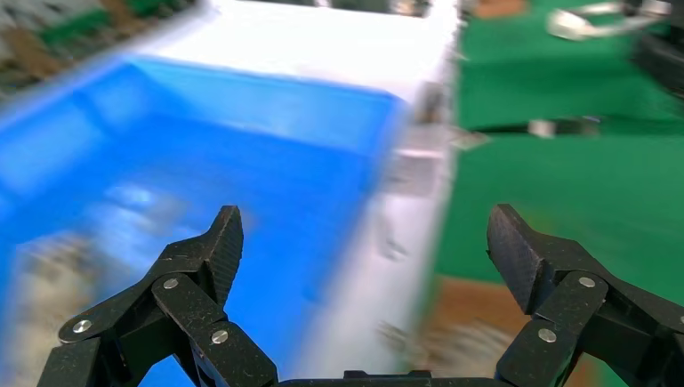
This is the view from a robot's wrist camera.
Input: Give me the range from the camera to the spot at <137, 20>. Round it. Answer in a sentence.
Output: The camera is 344 centimetres from the spot at <137, 20>.
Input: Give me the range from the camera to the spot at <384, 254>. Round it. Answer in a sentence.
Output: The camera is 40 centimetres from the spot at <384, 254>.
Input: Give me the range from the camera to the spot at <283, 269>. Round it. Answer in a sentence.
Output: The camera is 32 centimetres from the spot at <283, 269>.
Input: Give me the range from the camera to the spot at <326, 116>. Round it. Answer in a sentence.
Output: The camera is 42 centimetres from the spot at <326, 116>.
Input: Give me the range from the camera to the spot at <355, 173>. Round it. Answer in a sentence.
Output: The camera is 33 centimetres from the spot at <355, 173>.
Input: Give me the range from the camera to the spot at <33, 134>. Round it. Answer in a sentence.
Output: The camera is 37 centimetres from the spot at <33, 134>.
